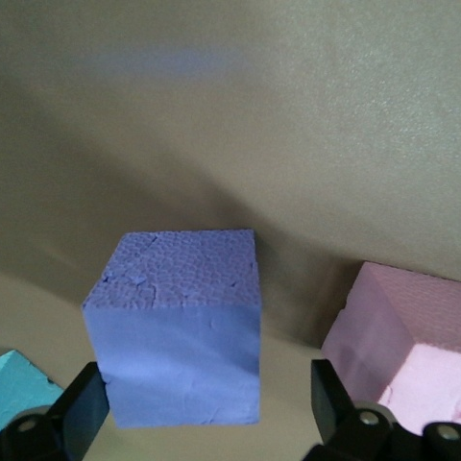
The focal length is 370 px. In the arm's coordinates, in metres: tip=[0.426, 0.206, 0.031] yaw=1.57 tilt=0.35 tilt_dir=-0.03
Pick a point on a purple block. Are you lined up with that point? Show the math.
Purple block: pixel (177, 327)
Going straight down, the gripper lands at: (210, 367)
Offset right in the picture ≈ -0.009 m
Offset up in the picture ≈ 0.041 m
Picture right, in the arm's axes = (cos(yaw), sin(yaw)) = (cos(1.57), sin(1.57)) = (0.001, 1.000)
Picture up, in the arm's axes = (-sin(yaw), cos(yaw)) = (-1.000, 0.001)
Move = offset right × picture right + offset up × picture up = -0.009 × (0.001, 1.000) + 0.041 × (-1.000, 0.001) = (-0.041, -0.009) m
Target = tip + move = (0.426, 0.206) + (-0.041, -0.009) = (0.385, 0.197) m
Distance to move = √((-0.041)² + (-0.009)²) = 0.042 m
Lined up (within 0.02 m)? 0.042 ≥ 0.02, so no
